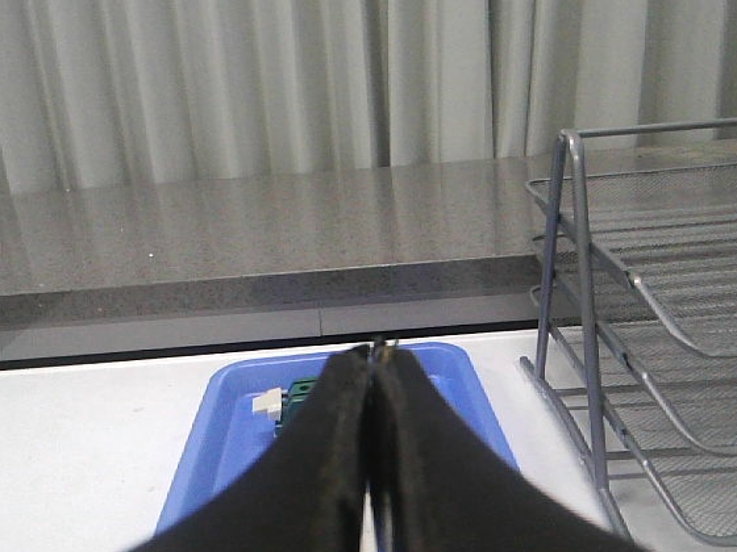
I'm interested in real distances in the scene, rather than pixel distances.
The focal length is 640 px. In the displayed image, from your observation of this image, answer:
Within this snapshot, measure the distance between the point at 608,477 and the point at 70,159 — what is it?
1186 millimetres

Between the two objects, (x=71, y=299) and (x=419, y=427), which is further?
(x=71, y=299)

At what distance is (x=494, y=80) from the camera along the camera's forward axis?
125.3 centimetres

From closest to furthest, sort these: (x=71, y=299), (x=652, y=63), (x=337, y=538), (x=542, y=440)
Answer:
1. (x=337, y=538)
2. (x=542, y=440)
3. (x=71, y=299)
4. (x=652, y=63)

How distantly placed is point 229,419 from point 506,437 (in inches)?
10.17

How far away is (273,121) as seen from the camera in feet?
4.214

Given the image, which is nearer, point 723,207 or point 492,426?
point 492,426

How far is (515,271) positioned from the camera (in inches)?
29.53

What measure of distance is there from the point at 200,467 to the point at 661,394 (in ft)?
1.155

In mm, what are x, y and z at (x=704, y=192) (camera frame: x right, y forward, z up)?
(353, 679, 88)

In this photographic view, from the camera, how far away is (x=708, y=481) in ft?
1.619

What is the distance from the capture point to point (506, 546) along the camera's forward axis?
0.206 ft

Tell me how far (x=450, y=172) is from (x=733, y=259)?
0.736 m

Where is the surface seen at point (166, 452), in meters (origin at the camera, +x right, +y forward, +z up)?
(-0.184, 0.598, -0.160)

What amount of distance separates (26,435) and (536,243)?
58.2 centimetres

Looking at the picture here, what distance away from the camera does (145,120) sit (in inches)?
49.34

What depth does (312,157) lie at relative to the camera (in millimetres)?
1295

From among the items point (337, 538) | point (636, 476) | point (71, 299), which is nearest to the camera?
point (337, 538)

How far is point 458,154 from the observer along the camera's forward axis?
128.2 centimetres

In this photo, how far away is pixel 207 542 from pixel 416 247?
73.7cm

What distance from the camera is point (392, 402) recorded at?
0.098 m

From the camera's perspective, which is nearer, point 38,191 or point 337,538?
point 337,538

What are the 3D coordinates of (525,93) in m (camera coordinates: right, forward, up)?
(0.309, 1.256, 0.358)
